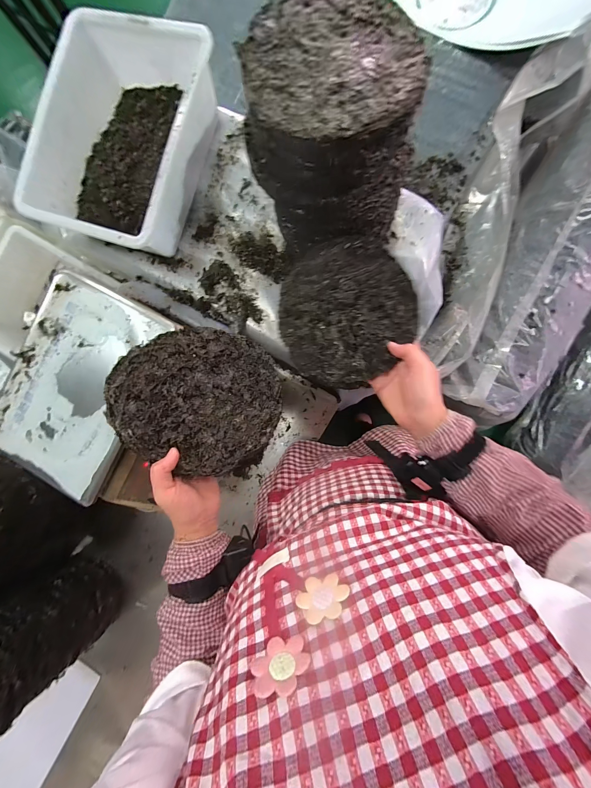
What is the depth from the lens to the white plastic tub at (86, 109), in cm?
51.7
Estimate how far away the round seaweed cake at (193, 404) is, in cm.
36.2
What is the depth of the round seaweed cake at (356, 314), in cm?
39.7
